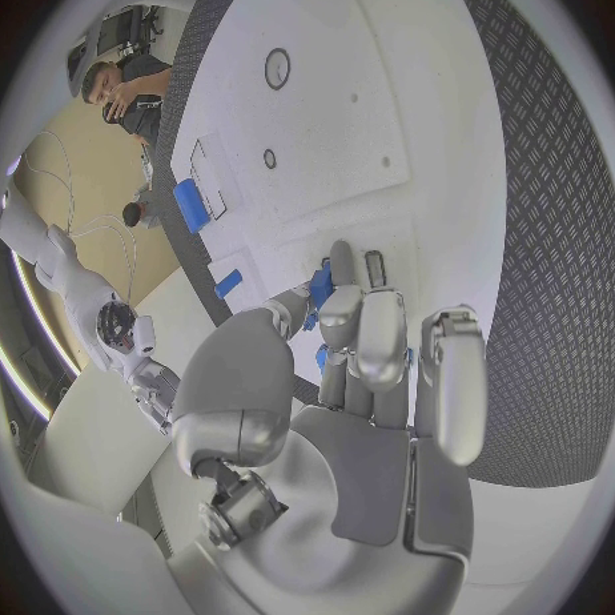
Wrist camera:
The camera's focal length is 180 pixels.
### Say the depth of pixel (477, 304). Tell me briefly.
Close to 83 mm.

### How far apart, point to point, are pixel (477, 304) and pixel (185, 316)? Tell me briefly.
Around 1456 mm, point to point.

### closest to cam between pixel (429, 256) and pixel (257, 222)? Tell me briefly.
Closer: pixel (429, 256)

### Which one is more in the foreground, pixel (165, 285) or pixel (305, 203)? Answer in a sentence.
That would be pixel (305, 203).

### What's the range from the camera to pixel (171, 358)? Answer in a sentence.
It's about 1041 mm away.

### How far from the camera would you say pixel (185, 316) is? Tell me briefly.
Roughly 1148 mm from the viewpoint.

